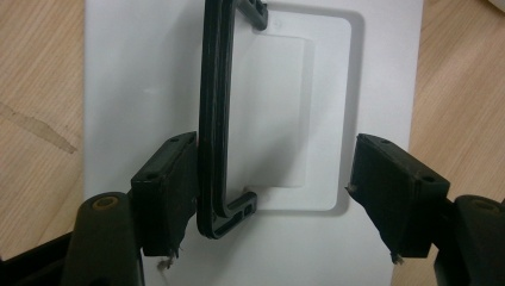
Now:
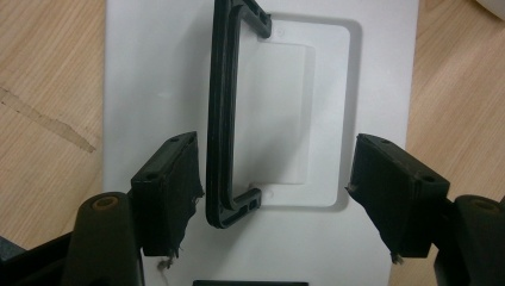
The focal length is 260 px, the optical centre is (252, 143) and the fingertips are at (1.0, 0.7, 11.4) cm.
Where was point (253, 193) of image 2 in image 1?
[248, 198]
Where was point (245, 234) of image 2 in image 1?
[242, 241]
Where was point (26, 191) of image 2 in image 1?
[1, 195]
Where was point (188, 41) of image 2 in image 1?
[177, 32]
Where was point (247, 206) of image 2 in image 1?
[242, 212]
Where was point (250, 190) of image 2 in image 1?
[245, 193]
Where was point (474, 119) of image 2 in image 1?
[476, 118]
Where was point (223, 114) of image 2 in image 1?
[216, 112]
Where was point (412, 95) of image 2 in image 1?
[415, 93]
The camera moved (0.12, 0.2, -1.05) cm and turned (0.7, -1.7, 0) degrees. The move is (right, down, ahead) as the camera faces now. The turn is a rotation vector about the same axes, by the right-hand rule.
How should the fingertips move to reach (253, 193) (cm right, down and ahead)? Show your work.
In image 1: (248, 198)
Lens distortion: small
Without the rotation = (248, 198) rotated by (-0.7, 1.7, 0) degrees = (256, 201)
Disparity in y = 201 - 193 = 8 px, too small to triangulate
Estimated depth: about 14.1 cm
Right of the camera = (x - centre x) * depth / focal length = (253 - 252) * 14.1 / 260 = 0.1 cm
Down from the camera = (y - centre y) * depth / focal length = (193 - 143) * 14.1 / 260 = 2.7 cm
From the fingertips = (right, down, depth) - fingertips = (0.1, 2.7, 14.1) - (1.0, 0.7, 11.4) = (-0.9, 2.0, 2.7) cm
If I closed now, would that point be between the fingertips? no
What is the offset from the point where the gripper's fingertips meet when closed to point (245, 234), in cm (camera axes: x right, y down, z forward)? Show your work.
In image 1: (242, 241)
Lens distortion: small
Without the rotation = (242, 241) rotated by (-0.7, 1.7, 0) degrees = (250, 245)
Disparity in y = 245 - 234 = 11 px
Pixels from centre = 245 - 143 = 102 px
Depth = (focal length * move down - pixels from centre * move ahead) / disparity = (260 * 0.2 - 102 * (-1.05)) / 11 = (52 - (-107.1)) / 11 = 159.1 / 11 = 14.5 cm
Right of the camera = (x - centre x) * depth / focal length = (245 - 252) * 14.5 / 260 = -0.4 cm
Down from the camera = (y - centre y) * depth / focal length = (234 - 143) * 14.5 / 260 = 5.1 cm
From the fingertips = (right, down, depth) - fingertips = (-0.4, 5.1, 14.5) - (1.0, 0.7, 11.4) = (-1.4, 4.4, 3.1) cm
If I closed now, would that point be between the fingertips? no
